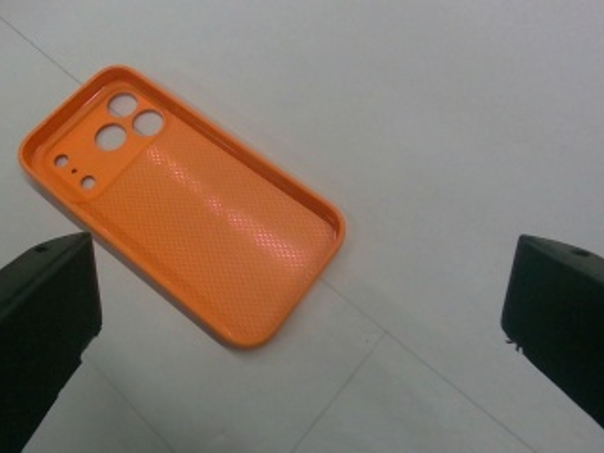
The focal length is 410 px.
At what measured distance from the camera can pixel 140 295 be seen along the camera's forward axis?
0.178 metres

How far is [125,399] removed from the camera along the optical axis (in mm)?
162

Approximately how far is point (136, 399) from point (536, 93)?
0.247 meters

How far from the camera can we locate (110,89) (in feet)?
0.696

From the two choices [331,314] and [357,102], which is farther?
[357,102]

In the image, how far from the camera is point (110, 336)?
17.1 cm

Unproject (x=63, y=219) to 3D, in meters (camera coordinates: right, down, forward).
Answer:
(-0.116, -0.003, 0.189)

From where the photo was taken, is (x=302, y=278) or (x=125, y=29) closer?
(x=302, y=278)

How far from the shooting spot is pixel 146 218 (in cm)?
18.9

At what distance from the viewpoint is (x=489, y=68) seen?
0.765 feet

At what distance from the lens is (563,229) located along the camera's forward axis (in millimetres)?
200

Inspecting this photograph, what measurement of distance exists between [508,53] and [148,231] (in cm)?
21.6

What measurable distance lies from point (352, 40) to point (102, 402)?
22.3 cm

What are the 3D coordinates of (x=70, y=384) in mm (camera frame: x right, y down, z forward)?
(-97, 66, 163)

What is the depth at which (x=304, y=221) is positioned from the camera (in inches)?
7.60

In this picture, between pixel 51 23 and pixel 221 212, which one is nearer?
pixel 221 212

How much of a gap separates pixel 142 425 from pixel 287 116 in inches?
6.29

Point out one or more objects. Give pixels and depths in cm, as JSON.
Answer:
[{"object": "orange phone case", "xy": [184, 204], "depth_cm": 19.3}]
